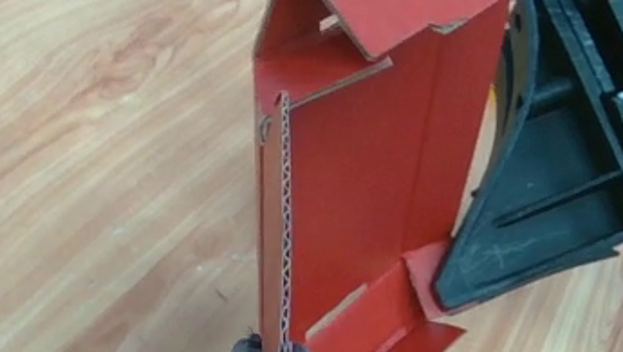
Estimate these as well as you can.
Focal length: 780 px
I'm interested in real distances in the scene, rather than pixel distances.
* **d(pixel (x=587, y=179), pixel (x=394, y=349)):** 9.6 cm
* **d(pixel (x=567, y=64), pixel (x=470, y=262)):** 8.0 cm
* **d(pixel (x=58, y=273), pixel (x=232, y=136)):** 12.9 cm
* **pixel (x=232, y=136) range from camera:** 42.0 cm
